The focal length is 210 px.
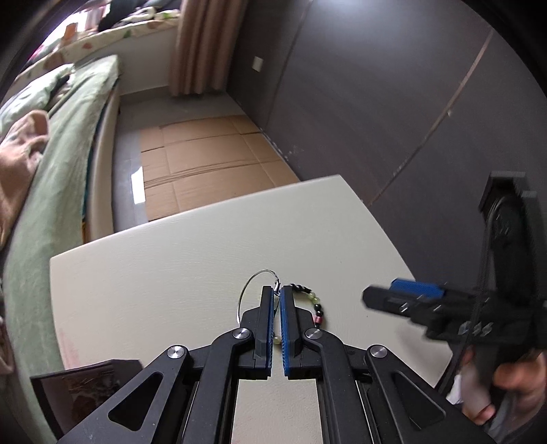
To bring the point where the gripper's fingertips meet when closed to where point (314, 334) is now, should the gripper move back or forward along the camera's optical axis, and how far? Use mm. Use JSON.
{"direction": "back", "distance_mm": 53}

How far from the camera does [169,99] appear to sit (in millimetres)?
1117

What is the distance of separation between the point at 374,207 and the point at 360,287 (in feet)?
1.707

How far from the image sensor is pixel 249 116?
1182 mm

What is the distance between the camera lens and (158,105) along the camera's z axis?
1.052 meters

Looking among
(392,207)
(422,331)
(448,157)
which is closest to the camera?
(422,331)

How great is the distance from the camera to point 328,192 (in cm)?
29.7

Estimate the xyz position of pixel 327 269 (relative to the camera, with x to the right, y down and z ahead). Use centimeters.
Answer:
(5.9, 3.6, 23.1)

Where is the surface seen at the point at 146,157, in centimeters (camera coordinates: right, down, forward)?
(-61.0, -37.8, 81.0)

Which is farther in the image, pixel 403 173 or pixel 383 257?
pixel 403 173

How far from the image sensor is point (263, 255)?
220mm

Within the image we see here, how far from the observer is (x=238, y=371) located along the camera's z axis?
0.064 m

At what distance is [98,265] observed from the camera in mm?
158

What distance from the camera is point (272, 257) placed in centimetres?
22.2

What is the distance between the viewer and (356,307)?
0.215 meters

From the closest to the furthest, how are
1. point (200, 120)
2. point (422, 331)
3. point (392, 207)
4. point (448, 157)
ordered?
point (422, 331)
point (448, 157)
point (392, 207)
point (200, 120)

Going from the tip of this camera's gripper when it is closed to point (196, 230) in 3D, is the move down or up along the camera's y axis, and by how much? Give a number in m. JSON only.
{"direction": "up", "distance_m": 0.042}

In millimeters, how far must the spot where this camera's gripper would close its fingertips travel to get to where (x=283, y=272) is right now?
86

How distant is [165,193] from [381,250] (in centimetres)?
77.6

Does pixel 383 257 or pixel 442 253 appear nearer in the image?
pixel 383 257

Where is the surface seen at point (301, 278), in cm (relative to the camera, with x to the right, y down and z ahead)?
(2.8, 4.4, 21.7)

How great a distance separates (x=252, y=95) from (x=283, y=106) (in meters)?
0.343

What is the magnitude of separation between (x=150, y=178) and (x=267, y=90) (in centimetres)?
75.0

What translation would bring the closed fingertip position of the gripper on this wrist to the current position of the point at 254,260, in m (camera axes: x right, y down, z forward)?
(-0.021, -0.011, 0.084)

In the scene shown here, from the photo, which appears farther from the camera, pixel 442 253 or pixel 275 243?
pixel 442 253

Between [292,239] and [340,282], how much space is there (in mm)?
74

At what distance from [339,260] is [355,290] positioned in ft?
0.132
